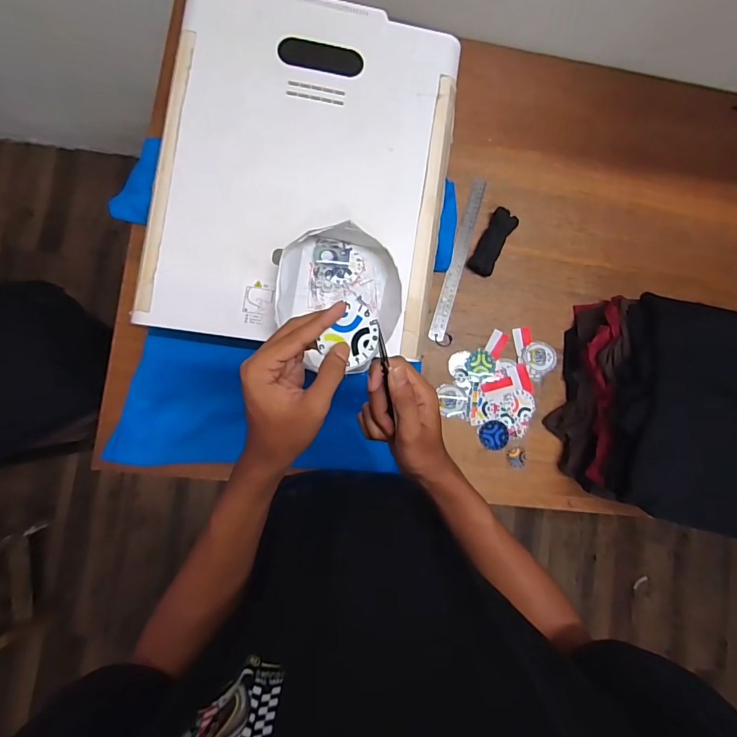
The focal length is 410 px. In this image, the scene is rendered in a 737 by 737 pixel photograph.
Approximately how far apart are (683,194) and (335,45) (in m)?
0.711

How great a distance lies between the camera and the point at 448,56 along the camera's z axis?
0.610 m

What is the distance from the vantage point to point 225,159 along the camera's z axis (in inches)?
22.90

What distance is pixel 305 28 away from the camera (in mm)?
595

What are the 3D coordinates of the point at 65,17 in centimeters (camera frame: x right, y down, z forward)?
(-100.1, -116.4, 139.6)

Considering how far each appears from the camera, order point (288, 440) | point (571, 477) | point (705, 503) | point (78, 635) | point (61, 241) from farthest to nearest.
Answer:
point (61, 241), point (78, 635), point (571, 477), point (705, 503), point (288, 440)

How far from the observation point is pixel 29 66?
141.8 centimetres

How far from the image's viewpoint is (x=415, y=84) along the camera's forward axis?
1.957ft

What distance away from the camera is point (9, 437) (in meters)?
1.039

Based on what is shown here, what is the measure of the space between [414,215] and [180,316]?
1.183ft

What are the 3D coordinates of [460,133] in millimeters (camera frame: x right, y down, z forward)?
(179, -454, 779)

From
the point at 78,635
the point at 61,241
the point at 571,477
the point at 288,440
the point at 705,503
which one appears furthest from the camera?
the point at 61,241

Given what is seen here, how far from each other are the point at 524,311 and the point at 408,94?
419 mm

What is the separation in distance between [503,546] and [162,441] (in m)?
0.549

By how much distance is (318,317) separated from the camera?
0.345m

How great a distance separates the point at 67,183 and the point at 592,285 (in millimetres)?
1791

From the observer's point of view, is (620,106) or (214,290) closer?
(214,290)

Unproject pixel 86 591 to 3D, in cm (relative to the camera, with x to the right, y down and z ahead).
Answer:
(-93.8, 74.5, 143.9)

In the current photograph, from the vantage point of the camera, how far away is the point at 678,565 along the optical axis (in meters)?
1.566

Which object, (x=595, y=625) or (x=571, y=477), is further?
(x=595, y=625)

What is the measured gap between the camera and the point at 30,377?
104.7 cm

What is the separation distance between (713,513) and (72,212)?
2.015 metres

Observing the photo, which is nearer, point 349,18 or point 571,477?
point 349,18
